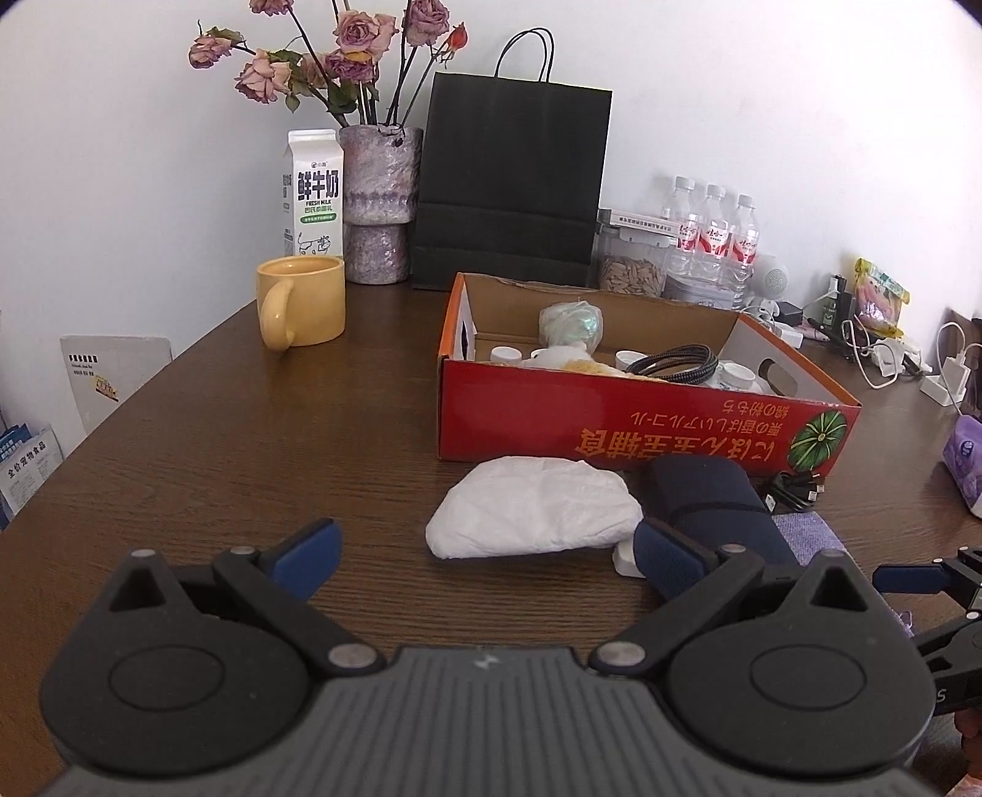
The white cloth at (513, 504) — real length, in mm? I'd put the white cloth at (513, 504) at 108 millimetres.
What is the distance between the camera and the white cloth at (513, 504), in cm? The white cloth at (513, 504) sits about 23.7 centimetres away.
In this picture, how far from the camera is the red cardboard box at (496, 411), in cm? It's about 27.3 centimetres away.
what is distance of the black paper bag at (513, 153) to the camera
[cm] I'd say 56.9 centimetres.
